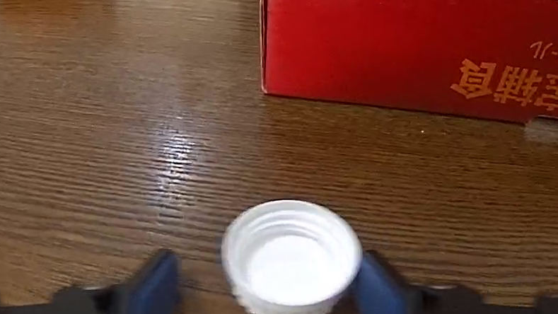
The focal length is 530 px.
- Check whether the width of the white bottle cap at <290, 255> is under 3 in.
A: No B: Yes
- B: Yes
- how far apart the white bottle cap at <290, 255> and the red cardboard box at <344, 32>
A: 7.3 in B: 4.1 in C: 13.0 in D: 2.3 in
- B: 4.1 in
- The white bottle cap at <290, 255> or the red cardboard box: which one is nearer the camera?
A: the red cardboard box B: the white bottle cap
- B: the white bottle cap
